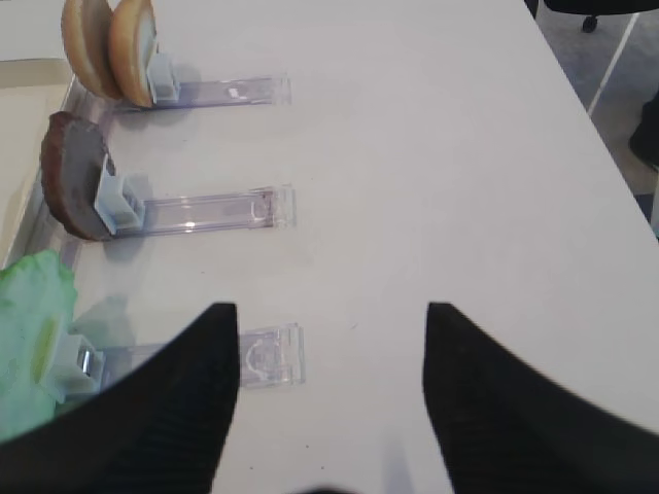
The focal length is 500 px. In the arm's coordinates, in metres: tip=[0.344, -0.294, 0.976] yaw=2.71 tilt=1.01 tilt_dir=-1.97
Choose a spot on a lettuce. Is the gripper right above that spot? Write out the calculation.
Lettuce: at (32, 340)
Going straight down, the gripper lands at: (343, 487)
Gap right in the picture ≈ -0.168 m
Gap up in the picture ≈ 0.064 m
Picture right, in the arm's axes = (cos(yaw), sin(yaw)) = (cos(2.71), sin(2.71)) = (-0.908, 0.418)
Picture up, in the arm's axes = (-sin(yaw), cos(yaw)) = (-0.418, -0.908)
Move = gap right × picture right + gap up × picture up = -0.168 × (-0.908, 0.418) + 0.064 × (-0.418, -0.908) = (0.126, -0.128) m
Target = tip + move = (0.344, -0.294) + (0.126, -0.128) = (0.470, -0.422) m
Distance to move = √(0.126² + (-0.128)²) = 0.180 m
Lined up (within 0.02 m)? 0.180 ≥ 0.02, so no
